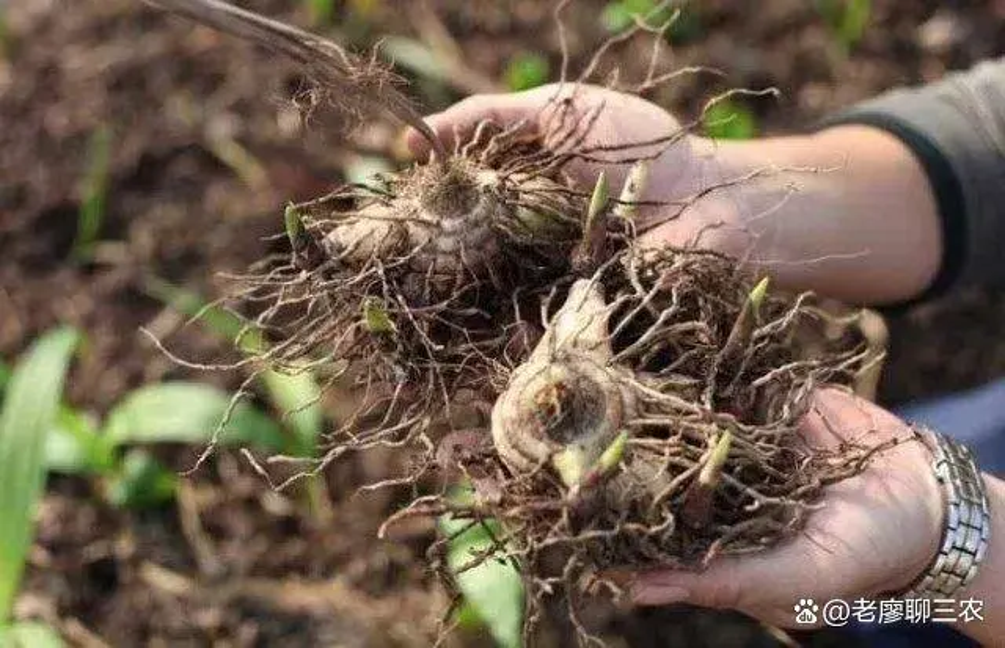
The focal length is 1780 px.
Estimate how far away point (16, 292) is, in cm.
103.7
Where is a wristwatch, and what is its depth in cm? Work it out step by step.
Location: (957, 521)
Edge pixels: (947, 598), (961, 444)
Size in pixels = √((961 − 947)² + (598 − 444)²) = 155 px
True size ≈ 6.0 cm
Depth = focal length × true size / size in pixels = 1780 × 6.0 / 155 = 68.9 cm
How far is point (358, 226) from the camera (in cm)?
73.7
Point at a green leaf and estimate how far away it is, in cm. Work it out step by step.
Location: (187, 418)
Edge pixels: (109, 413), (278, 427)
Size in pixels = √((278 − 109)² + (427 − 413)²) = 170 px
True size ≈ 8.5 cm
Depth = focal length × true size / size in pixels = 1780 × 8.5 / 170 = 89.0 cm
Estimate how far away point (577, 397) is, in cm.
66.6
